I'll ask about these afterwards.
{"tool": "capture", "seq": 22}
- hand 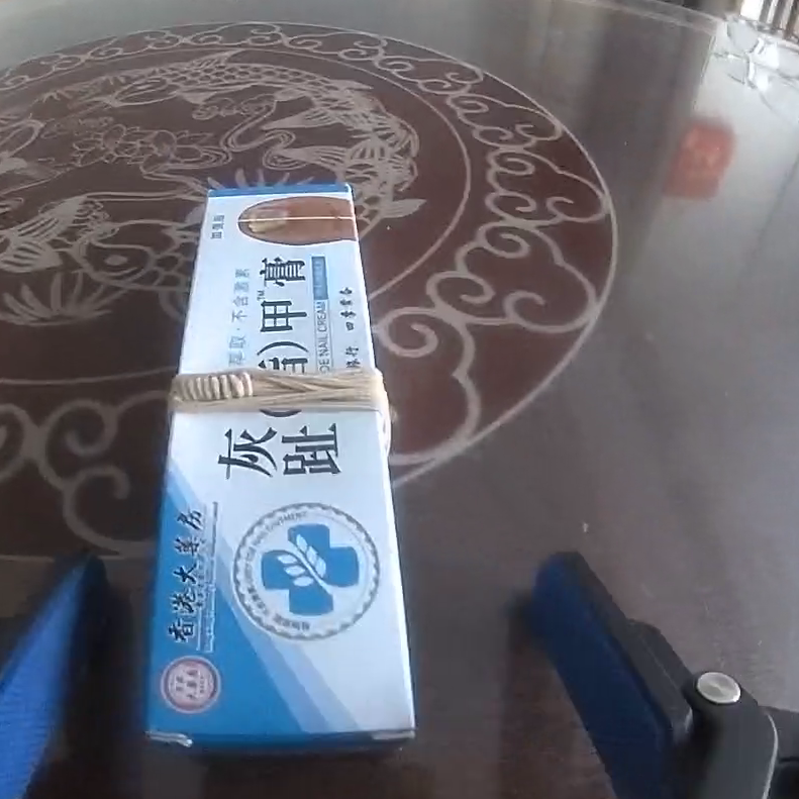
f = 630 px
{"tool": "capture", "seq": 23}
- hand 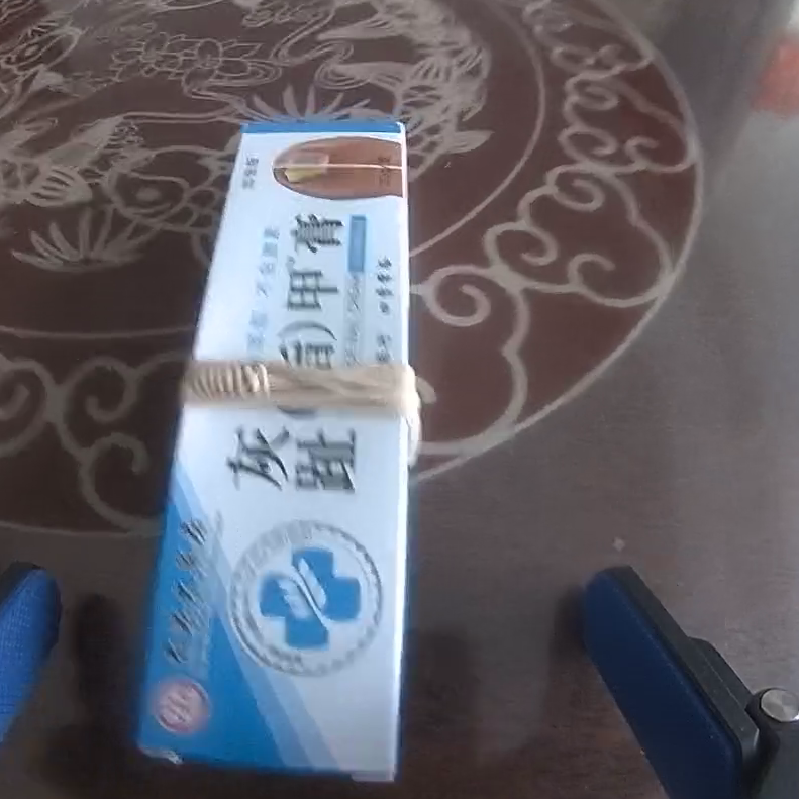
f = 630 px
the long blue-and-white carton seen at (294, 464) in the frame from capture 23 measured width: 4.0 cm
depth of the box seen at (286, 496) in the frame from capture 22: 10.6 cm
